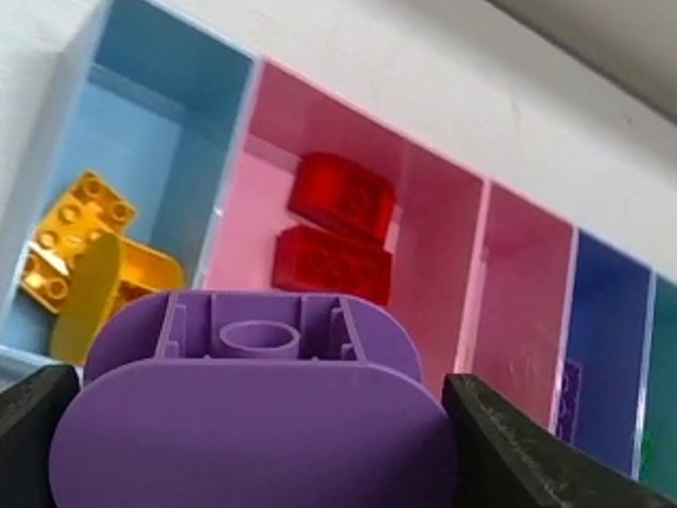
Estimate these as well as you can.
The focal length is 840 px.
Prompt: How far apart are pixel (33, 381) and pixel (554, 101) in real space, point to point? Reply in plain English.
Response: Approximately 56 cm.

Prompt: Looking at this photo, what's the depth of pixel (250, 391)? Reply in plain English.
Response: Close to 12 cm.

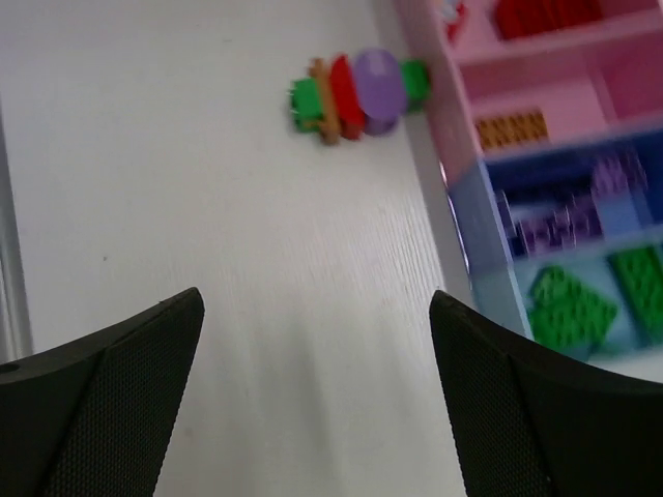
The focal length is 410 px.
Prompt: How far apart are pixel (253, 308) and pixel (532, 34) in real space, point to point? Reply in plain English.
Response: Approximately 33 cm.

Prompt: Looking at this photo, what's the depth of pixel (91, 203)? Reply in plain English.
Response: Close to 33 cm.

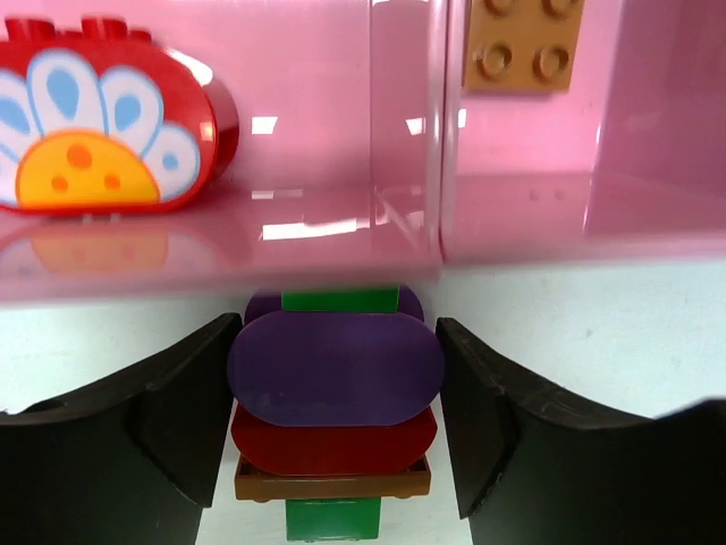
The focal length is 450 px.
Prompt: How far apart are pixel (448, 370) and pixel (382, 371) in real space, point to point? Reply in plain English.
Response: Approximately 2 cm.

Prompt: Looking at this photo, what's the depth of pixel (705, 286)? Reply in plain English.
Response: Close to 17 cm.

